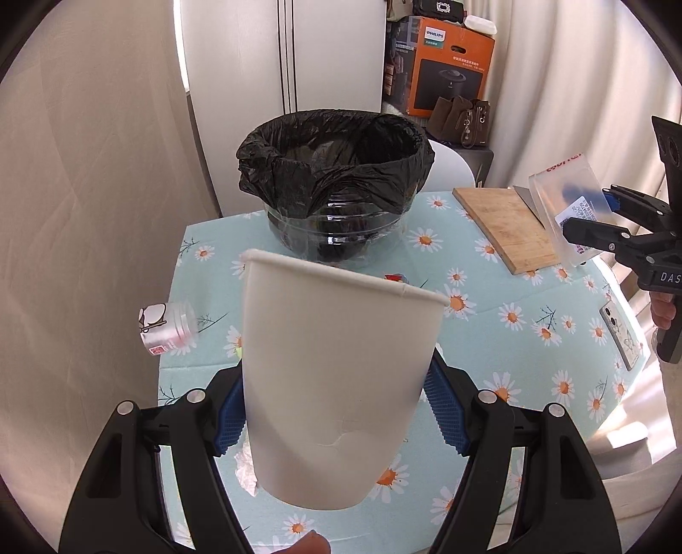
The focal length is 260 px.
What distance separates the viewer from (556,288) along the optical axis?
38.3cm

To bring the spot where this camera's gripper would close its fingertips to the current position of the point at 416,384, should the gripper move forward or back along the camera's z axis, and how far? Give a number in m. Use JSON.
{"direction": "back", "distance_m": 0.042}

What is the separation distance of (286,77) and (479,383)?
1384 mm

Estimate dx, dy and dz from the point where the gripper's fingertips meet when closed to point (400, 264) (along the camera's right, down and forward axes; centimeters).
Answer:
(9.6, -5.5, 28.1)

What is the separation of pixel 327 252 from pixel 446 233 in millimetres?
246

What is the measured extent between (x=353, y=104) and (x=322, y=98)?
0.173 meters

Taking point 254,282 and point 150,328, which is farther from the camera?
point 150,328

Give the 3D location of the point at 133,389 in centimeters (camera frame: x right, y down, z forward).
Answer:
(-46.1, 25.1, 40.9)

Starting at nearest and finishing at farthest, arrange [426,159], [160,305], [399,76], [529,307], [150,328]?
[150,328], [160,305], [426,159], [529,307], [399,76]

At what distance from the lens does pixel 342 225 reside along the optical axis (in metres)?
0.310

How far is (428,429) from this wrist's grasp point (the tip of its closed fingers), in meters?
0.215

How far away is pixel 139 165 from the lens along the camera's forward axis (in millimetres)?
541

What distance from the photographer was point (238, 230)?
18.14 inches

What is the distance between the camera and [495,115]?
3.102 feet

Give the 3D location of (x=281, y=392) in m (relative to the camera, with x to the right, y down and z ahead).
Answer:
(-0.018, 0.035, 0.074)

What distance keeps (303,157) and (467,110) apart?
2.887 ft

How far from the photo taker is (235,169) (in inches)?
51.49

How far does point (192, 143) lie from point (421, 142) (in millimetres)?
1197

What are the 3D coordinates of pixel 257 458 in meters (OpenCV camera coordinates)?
(-0.032, 0.071, 0.081)

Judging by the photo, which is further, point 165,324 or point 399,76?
point 399,76

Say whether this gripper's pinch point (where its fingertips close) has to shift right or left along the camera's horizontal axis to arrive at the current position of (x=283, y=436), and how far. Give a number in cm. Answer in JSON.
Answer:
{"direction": "left", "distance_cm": 1.9}

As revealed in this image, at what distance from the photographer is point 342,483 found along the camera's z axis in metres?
0.080

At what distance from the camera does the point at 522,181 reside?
924 mm

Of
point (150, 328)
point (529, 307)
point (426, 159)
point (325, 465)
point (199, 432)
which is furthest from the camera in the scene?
point (529, 307)

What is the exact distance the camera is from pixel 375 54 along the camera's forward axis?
96.4 cm

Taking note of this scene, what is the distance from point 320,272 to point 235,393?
0.051 m

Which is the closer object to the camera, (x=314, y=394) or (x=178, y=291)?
(x=314, y=394)
